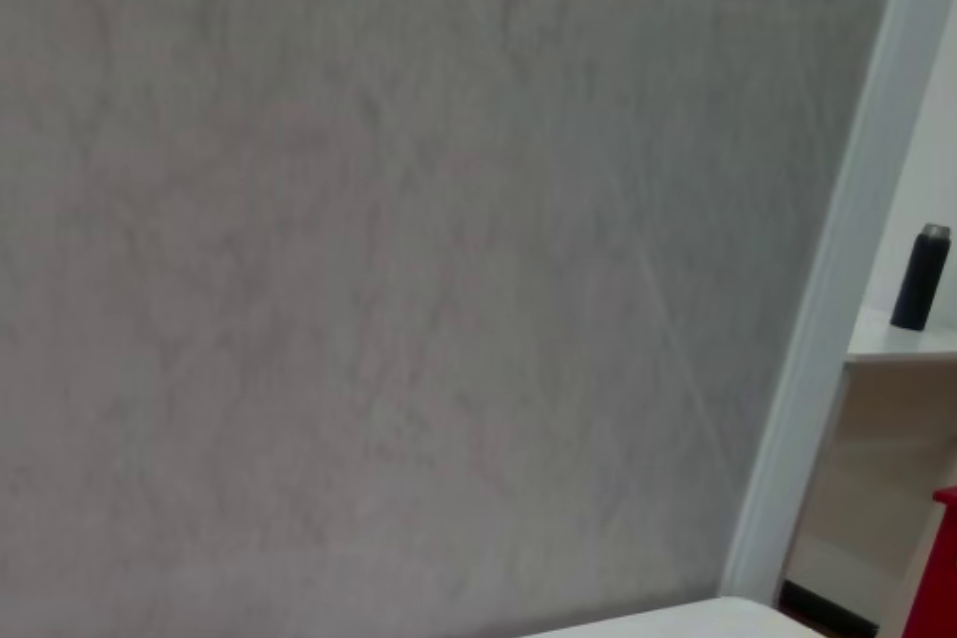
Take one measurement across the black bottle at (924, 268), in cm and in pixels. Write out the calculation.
Real size ≈ 13.4 cm
Opposite edges: (906, 328), (938, 225)
Size in the image = √((938 − 906)² + (328 − 225)²) = 108 px
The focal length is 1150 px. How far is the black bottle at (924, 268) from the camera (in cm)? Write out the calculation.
Depth = focal length × real size ÷ size in the image = 1150 × 13.4 ÷ 108 = 142.7 cm
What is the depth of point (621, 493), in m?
0.723
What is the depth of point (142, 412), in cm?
51.6
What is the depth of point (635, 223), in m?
0.642
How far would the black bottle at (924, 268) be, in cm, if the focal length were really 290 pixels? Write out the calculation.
Depth = focal length × real size ÷ size in the image = 290 × 13.4 ÷ 108 = 36.0 cm
